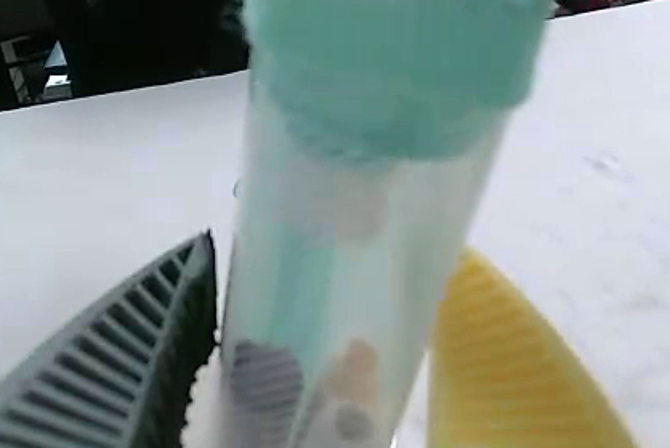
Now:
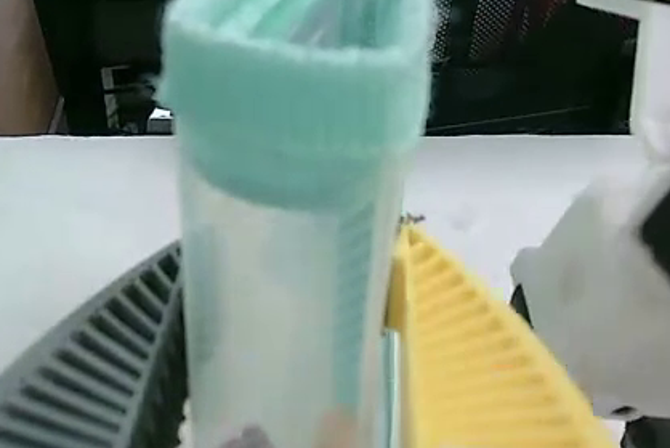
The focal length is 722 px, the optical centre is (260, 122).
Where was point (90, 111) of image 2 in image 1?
out of view
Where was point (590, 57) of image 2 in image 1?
out of view
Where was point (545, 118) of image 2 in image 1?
hidden
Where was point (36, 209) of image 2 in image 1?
out of view
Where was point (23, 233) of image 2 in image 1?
out of view
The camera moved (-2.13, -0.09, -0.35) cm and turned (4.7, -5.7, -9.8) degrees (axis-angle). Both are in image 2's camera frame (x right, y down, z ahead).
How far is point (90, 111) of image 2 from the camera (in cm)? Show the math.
Same point in image 1: out of view, so can't triangulate
Depth ~ 151.5 cm
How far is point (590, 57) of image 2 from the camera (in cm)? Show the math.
Same point in image 1: out of view, so can't triangulate
Depth ~ 61.5 cm
